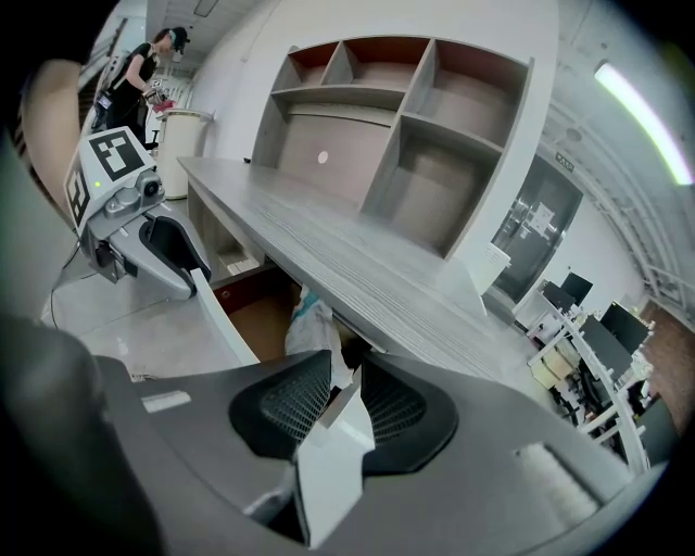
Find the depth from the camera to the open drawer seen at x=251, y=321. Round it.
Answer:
About 20 centimeters from the camera.
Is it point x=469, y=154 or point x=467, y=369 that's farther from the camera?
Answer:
My answer is point x=469, y=154.
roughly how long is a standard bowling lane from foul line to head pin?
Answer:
about 18.3 m (60 feet)
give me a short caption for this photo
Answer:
robot grippers working at a grey desk
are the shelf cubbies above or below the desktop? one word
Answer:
above
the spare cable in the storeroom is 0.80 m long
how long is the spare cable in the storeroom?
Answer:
the spare cable is 0.80 m long.
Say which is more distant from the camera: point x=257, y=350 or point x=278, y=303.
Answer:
I'd go with point x=278, y=303.
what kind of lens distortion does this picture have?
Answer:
strong fisheye, dark corners
